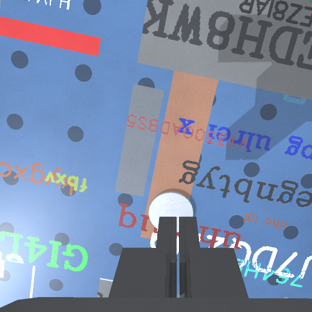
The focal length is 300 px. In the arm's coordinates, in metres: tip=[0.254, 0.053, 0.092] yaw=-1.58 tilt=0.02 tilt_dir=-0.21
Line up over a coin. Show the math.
Coin: at (169, 207)
Spot straight below the gripper: (177, 200)
Error right in the image ≈ -0.004 m
Error up in the image ≈ -0.004 m
Image right, in the arm's axes = (cos(yaw), sin(yaw)) = (cos(-1.58), sin(-1.58)) = (-0.009, -1.000)
Image up, in the arm's axes = (-sin(yaw), cos(yaw)) = (1.000, -0.009)
Move = error right * image right + error up * image up = -0.004 * (-0.009, -1.000) + (-0.004) * (1.000, -0.009) = (-0.004, 0.004) m
Target = tip + move = (0.254, 0.053) + (-0.004, 0.004) = (0.250, 0.057) m
Length of the move = sqrt((-0.004)^2 + 0.004^2) = 0.006 m
Lined up before the move (within 0.02 m)? 0.006 < 0.02, so yes
